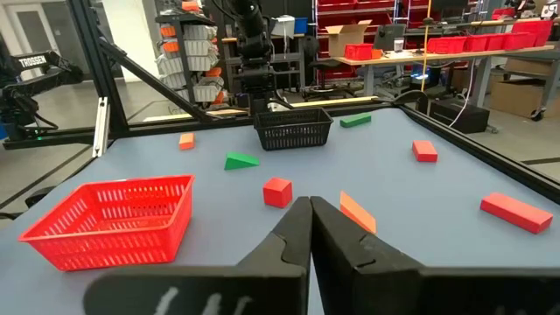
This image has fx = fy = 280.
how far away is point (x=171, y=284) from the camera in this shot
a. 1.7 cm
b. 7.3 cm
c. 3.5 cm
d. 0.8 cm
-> c
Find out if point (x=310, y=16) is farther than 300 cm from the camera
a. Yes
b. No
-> a
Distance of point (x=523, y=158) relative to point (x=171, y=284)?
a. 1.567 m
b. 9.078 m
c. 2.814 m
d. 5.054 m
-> c
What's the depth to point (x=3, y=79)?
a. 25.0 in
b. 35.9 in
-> a
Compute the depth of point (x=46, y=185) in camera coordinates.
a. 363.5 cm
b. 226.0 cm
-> b
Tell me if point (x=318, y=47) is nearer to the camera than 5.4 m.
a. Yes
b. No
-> a
